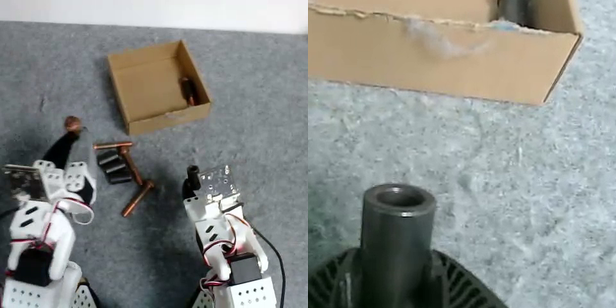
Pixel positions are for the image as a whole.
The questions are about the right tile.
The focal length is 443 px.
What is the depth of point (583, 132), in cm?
25.2
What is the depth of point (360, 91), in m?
0.245
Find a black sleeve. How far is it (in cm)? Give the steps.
Location: (400, 217)
Opposite edges: (362, 255), (428, 259)
Size in the image = √((428 - 362)² + (259 - 255)²) = 66 px
Actual size ≈ 1.8 cm
Distance from the camera = focal length · actual size / size in the image = 443 · 1.8 / 66 = 12.1 cm
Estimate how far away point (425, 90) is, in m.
0.250
